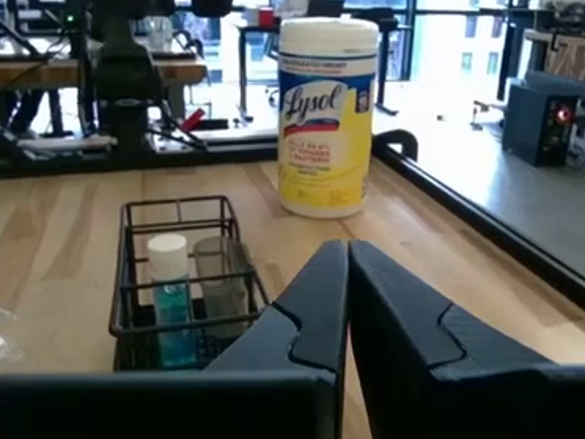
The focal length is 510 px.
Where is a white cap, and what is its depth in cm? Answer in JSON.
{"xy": [169, 246], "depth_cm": 30.5}
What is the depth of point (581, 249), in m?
2.176
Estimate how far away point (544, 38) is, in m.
3.483
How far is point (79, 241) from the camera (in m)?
0.506
